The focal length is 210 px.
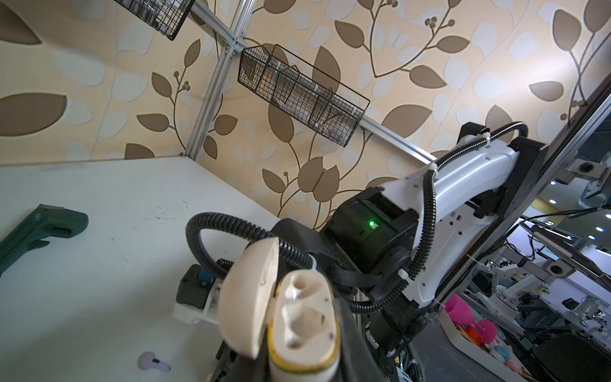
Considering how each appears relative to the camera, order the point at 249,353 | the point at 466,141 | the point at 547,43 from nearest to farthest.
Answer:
1. the point at 249,353
2. the point at 466,141
3. the point at 547,43

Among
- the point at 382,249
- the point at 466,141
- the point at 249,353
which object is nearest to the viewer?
the point at 249,353

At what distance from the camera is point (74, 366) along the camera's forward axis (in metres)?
0.218

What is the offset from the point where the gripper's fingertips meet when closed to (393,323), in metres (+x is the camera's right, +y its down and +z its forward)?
(0.178, 0.200, 0.334)

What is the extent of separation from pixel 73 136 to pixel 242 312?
640 millimetres

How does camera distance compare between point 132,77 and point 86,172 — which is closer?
point 86,172

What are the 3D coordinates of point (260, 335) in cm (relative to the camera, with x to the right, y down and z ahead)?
(-1.4, 4.3, 6.8)

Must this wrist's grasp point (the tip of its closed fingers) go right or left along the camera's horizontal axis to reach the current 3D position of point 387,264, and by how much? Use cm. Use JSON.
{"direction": "right", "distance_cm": 7.6}

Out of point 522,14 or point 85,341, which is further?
point 522,14

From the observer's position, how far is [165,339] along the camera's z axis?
27.8 centimetres

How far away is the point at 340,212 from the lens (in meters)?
0.233

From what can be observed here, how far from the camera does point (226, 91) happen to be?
776mm

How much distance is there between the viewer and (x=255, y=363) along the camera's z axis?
6.1 cm

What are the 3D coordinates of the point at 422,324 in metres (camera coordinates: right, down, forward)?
(0.218, 0.233, 0.394)

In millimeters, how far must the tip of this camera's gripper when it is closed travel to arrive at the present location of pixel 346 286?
84

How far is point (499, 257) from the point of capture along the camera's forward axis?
2.165 feet

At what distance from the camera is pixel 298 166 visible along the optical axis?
30.38 inches

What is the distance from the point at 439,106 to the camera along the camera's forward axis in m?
0.646

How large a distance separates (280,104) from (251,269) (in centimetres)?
63.8

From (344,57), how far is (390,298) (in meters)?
0.689

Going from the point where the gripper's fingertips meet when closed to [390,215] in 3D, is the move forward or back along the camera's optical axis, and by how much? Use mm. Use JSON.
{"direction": "forward", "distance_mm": 131}

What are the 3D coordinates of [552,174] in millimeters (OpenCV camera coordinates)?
(681, -42, 586)

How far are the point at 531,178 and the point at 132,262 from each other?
582 millimetres

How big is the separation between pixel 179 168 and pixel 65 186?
286 mm

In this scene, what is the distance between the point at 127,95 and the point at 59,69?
129 millimetres

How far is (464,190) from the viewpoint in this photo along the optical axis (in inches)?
9.69

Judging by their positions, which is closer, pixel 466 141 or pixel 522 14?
pixel 466 141
